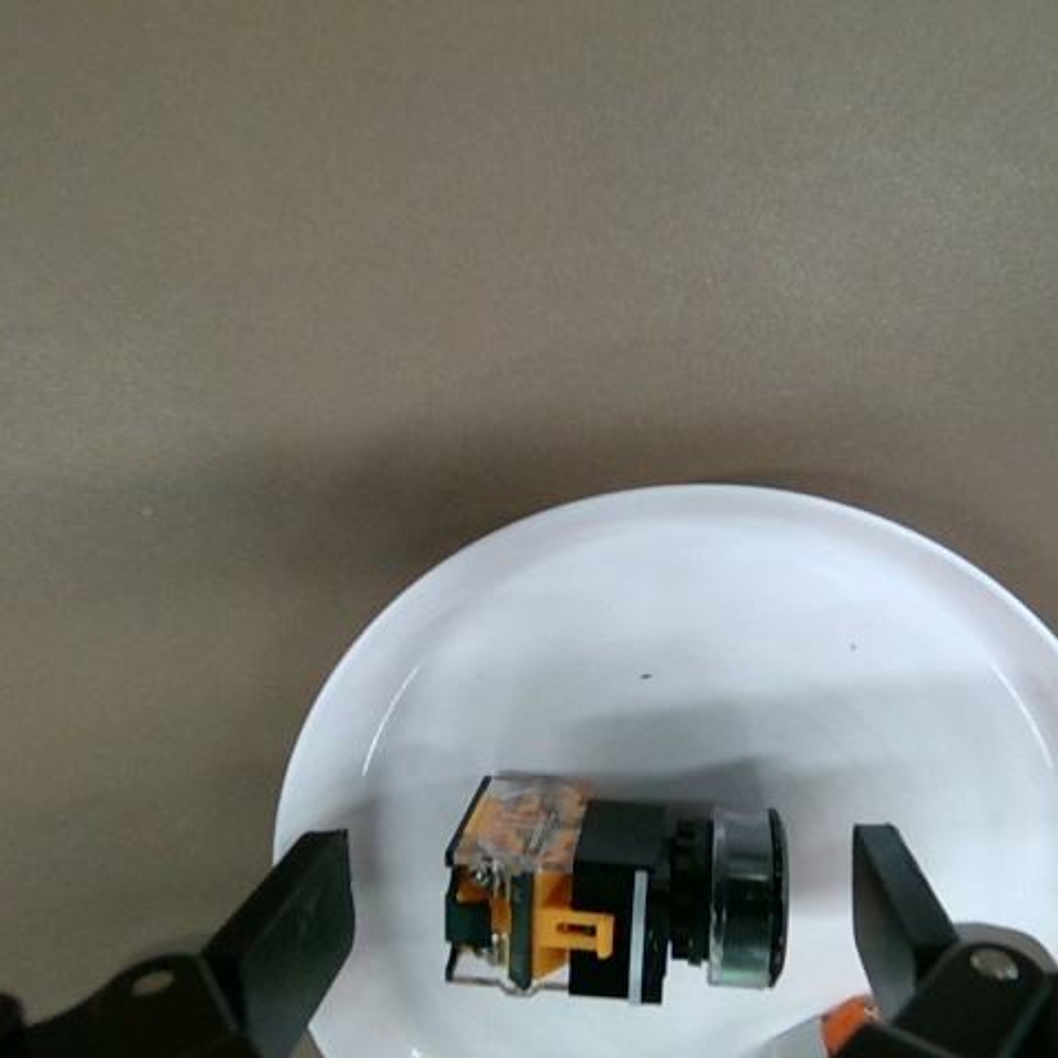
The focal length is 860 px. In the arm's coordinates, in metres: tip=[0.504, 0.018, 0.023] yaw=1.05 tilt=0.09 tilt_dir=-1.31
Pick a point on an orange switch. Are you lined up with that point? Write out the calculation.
Orange switch: pixel (609, 893)
Going straight down, the gripper lands at: (613, 787)
Error right in the picture ≈ 0.001 m
Error up in the picture ≈ -0.012 m
Picture right, in the arm's axes = (cos(yaw), sin(yaw)) = (cos(1.05), sin(1.05)) = (0.498, 0.867)
Picture up, in the arm's axes = (-sin(yaw), cos(yaw)) = (-0.867, 0.498)
Move = error right × picture right + error up × picture up = 0.001 × (0.498, 0.867) + (-0.012) × (-0.867, 0.498) = (0.011, -0.005) m
Goal = tip + move = (0.504, 0.018) + (0.011, -0.005) = (0.515, 0.013) m
Length of the move = √(0.011² + (-0.005)²) = 0.012 m
Lined up (within 0.02 m)? 0.012 < 0.02, so yes
